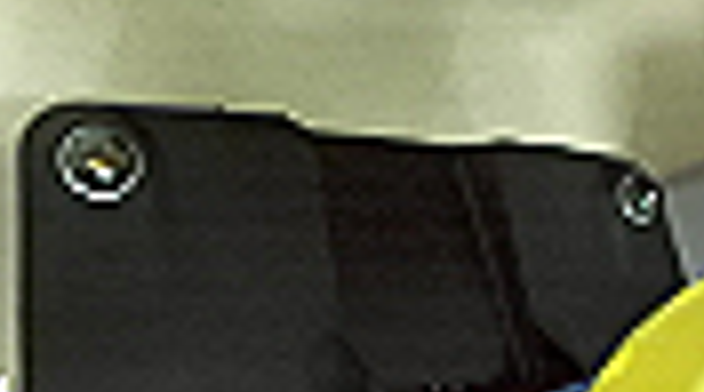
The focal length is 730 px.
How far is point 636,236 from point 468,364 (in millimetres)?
258

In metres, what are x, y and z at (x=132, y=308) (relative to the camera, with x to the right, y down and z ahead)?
(-0.149, 0.077, 0.496)

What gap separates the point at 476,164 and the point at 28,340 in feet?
1.43

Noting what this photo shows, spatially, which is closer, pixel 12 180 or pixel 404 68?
pixel 12 180

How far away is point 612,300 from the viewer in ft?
2.29

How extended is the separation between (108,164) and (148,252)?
0.07 m

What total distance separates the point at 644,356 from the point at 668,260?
68.2cm

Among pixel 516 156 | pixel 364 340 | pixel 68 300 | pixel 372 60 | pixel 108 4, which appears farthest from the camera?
pixel 372 60

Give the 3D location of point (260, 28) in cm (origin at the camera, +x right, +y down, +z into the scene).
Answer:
(-11.8, -21.6, 96.1)

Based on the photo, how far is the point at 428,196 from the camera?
2.263 feet

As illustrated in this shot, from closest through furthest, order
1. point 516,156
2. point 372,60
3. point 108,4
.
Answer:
point 516,156 → point 108,4 → point 372,60

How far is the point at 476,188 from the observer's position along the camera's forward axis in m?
0.71

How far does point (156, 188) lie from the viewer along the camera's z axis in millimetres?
536

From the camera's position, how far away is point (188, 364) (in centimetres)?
49.4

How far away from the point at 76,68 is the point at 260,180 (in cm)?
38.0

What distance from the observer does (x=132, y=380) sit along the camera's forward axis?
0.48m

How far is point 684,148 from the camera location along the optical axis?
1300 millimetres

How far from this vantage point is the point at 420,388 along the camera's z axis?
579 millimetres

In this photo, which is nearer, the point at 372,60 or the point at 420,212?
the point at 420,212

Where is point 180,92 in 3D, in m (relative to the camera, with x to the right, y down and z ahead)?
(-0.204, -0.122, 0.883)

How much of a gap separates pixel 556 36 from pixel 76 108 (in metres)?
0.89

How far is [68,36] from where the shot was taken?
33.22 inches

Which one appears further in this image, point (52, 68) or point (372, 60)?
point (372, 60)
